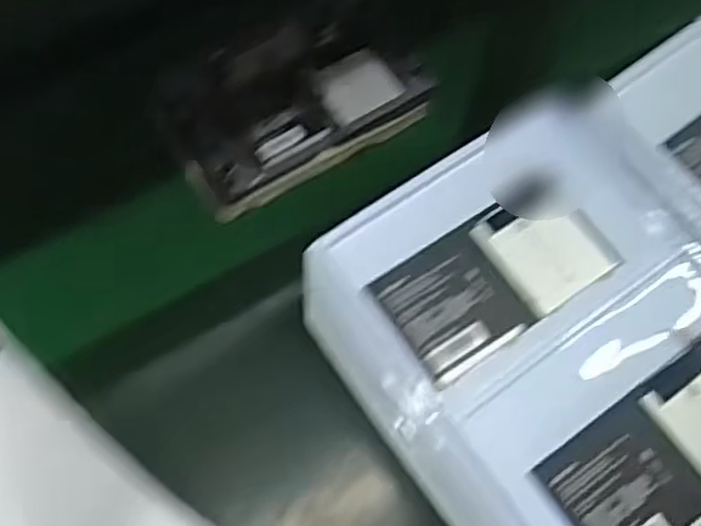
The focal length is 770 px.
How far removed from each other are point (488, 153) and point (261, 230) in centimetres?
25.7

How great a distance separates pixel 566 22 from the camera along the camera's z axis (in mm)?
1321

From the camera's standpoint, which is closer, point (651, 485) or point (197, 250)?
point (651, 485)

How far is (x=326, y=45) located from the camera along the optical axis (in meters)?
0.795

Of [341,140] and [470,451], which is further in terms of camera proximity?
[341,140]

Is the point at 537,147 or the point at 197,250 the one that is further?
the point at 197,250

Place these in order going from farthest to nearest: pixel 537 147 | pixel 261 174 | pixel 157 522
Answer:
1. pixel 261 174
2. pixel 537 147
3. pixel 157 522

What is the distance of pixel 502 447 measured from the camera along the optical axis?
51.1 centimetres

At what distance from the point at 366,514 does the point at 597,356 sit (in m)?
0.242

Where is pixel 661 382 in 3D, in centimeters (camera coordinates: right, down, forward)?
(21.4, 8.2, 53.5)

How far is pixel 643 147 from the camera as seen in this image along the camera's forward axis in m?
0.599

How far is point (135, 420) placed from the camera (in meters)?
0.674

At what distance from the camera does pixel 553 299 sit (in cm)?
55.7

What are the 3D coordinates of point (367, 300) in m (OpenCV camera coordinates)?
(0.012, 0.027, 0.545)

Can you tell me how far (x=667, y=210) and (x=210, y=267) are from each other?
1.339 feet

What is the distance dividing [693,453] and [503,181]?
0.232m

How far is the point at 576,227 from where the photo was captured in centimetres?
58.4

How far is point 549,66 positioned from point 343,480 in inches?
37.24

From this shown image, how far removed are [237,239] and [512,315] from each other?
1.024 ft

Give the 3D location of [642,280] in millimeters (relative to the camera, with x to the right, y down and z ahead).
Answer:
(210, 12, 558)

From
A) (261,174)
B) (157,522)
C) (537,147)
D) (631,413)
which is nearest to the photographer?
(157,522)

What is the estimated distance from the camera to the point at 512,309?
0.552m

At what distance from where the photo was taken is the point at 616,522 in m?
0.496
